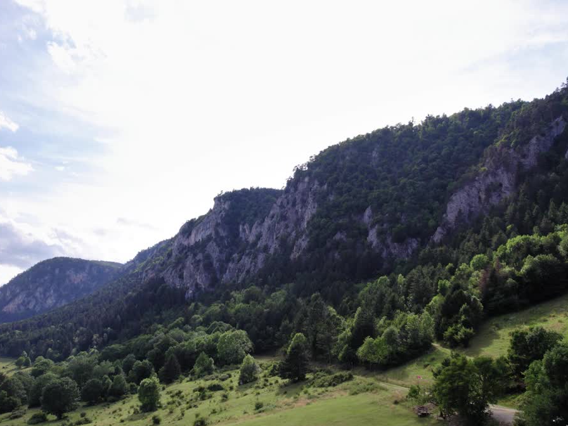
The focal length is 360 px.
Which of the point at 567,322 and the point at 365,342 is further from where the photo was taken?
the point at 365,342

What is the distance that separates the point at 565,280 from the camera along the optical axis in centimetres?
7438

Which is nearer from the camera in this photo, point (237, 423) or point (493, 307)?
point (237, 423)

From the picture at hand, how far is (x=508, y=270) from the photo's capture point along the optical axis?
7926cm

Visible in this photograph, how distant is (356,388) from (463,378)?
2444 cm

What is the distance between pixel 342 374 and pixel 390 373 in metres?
8.92

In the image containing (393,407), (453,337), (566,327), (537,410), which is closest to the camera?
(537,410)

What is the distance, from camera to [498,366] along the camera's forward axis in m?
38.6

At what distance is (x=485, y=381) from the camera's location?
37342 millimetres

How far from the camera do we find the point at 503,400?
144 ft

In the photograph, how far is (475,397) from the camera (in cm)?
3610

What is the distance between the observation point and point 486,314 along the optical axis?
76.1 meters

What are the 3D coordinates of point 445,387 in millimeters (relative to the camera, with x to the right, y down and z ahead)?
(16386, 17807, 37269)

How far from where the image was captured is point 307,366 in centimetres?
7611

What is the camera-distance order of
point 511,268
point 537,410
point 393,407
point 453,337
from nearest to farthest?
point 537,410
point 393,407
point 453,337
point 511,268

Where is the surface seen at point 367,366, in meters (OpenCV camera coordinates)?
(17.51, 32.12, 76.35)

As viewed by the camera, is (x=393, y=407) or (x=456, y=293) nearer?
(x=393, y=407)

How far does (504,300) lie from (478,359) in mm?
42749

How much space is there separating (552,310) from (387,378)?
108ft

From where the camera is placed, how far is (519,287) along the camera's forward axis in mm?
76739

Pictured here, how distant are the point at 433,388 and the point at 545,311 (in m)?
42.0

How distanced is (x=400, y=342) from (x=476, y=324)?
15.9 m

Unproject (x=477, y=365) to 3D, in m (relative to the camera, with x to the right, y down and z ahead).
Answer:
(20.14, 15.92, 38.26)
